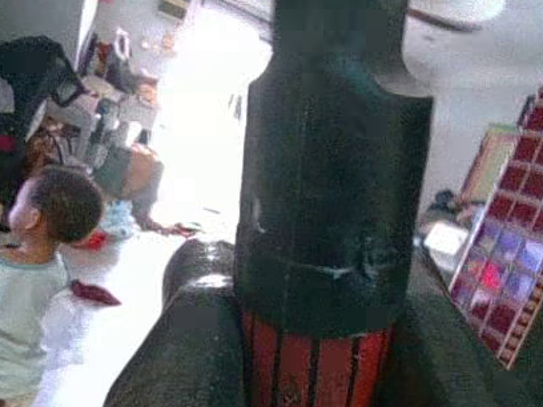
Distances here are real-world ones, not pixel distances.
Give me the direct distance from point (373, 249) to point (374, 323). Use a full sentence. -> Measured point to point, point (373, 249) and point (374, 323) are 0.4 in apart.
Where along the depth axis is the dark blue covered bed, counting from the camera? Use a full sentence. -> I don't see a dark blue covered bed.
